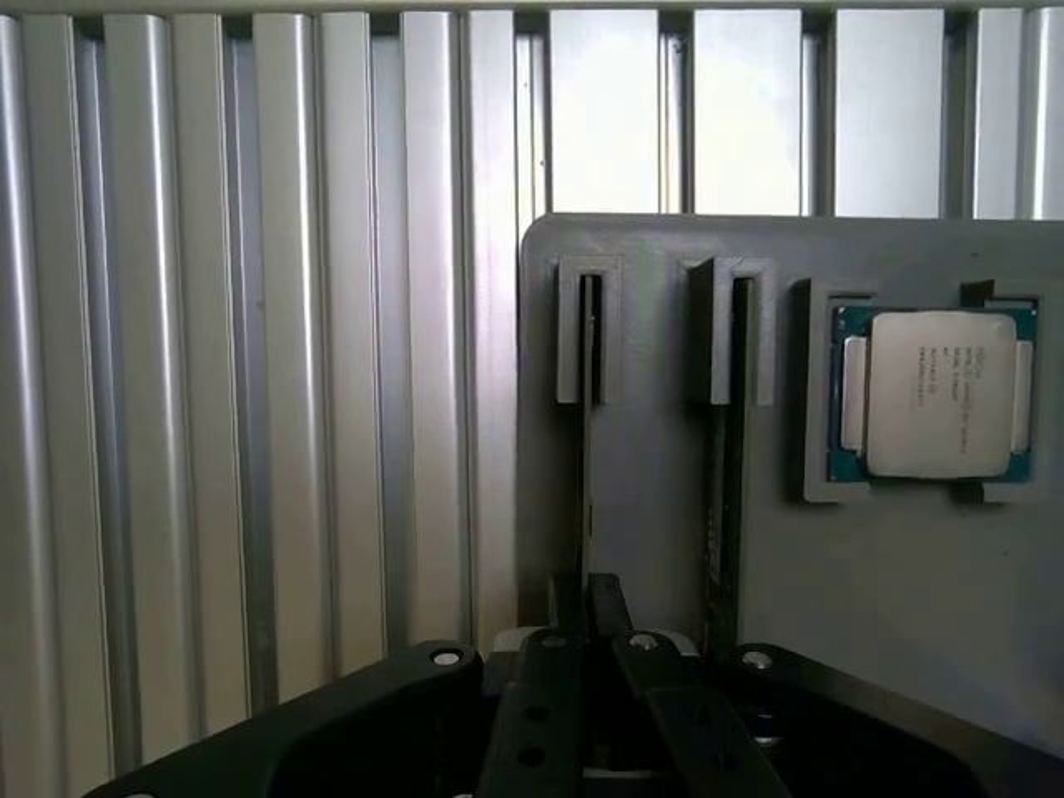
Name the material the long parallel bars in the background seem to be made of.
Silvery metal, likely aluminium
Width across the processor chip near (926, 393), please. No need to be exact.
4 centimetres.
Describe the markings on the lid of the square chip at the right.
It has several short lines of small, dark printed text that run sideways.
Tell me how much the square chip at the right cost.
I can't tell what the chip cost from this photo.
